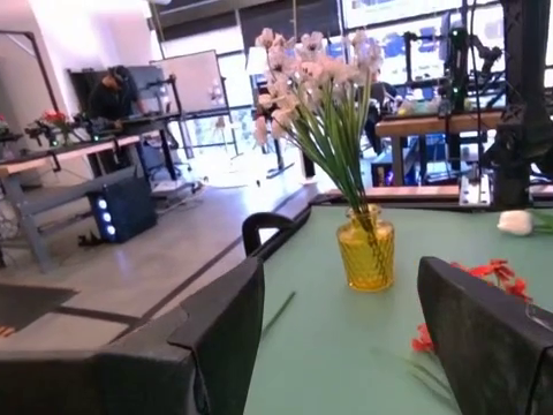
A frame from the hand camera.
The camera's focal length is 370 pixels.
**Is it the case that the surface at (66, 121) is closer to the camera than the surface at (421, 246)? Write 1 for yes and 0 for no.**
0

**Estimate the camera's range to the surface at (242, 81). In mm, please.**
5221 millimetres.

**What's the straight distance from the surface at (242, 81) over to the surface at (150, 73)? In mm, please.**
1660 millimetres.

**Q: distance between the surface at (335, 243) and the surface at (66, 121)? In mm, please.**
3618 millimetres.

